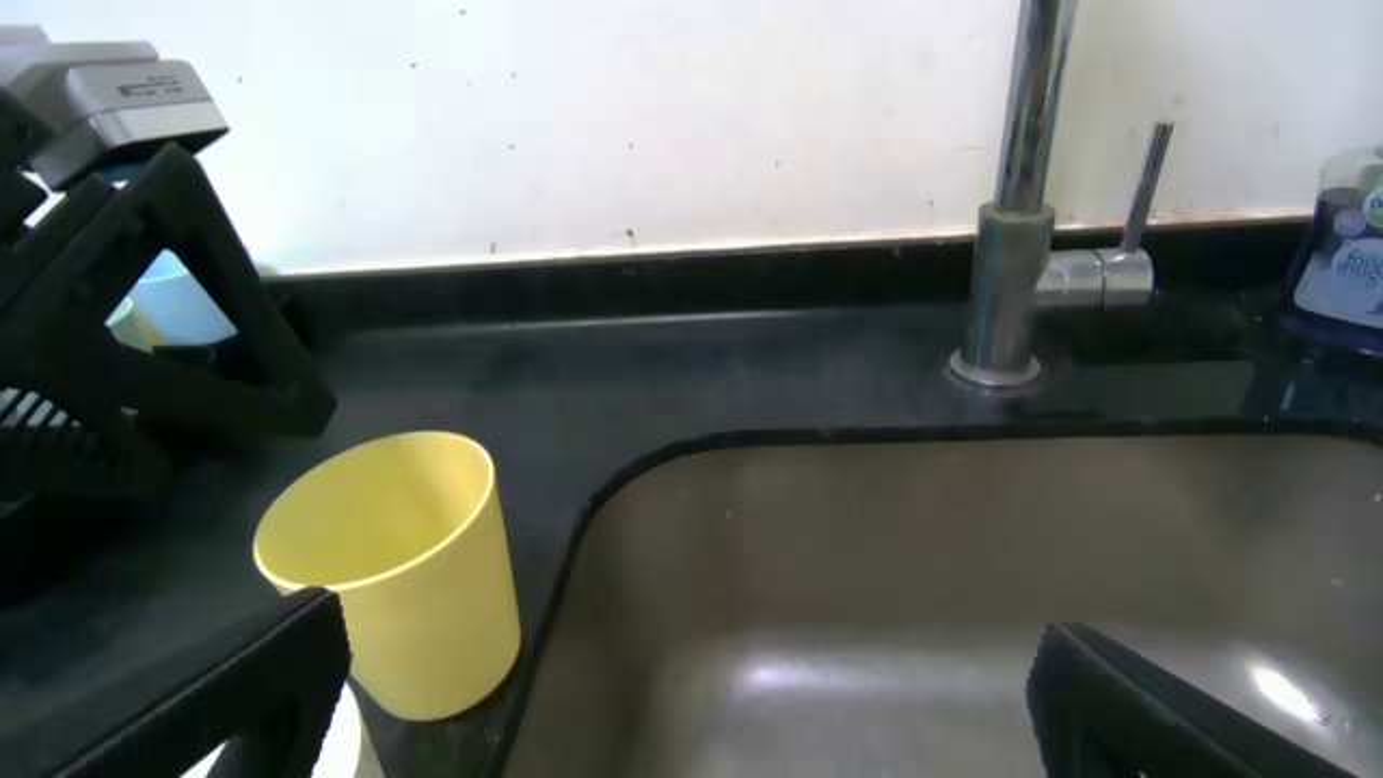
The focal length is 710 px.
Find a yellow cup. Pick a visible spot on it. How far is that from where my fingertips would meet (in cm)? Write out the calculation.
Where the fingertips would meet: pixel (696, 607), depth ≈ 9.8 cm
Yellow cup: pixel (381, 530), depth ≈ 26.2 cm
Forward = object depth - fingertip depth = 26.2 - 9.8 = 16.4 cm
Right of the fingertips ≈ -11.6 cm
Down from the fingertips ≈ 2.0 cm
Straight-line distance = √(forward² + right² + down²) = √(16.4² + (-11.6)² + 2.0²) = 20.2 cm
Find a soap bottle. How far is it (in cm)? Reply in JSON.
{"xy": [1332, 292], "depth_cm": 37.3}
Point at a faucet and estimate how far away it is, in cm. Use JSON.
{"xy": [1025, 282], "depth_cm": 35.6}
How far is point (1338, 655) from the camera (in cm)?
28.8
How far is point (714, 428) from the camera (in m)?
0.366
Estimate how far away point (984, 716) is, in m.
0.297
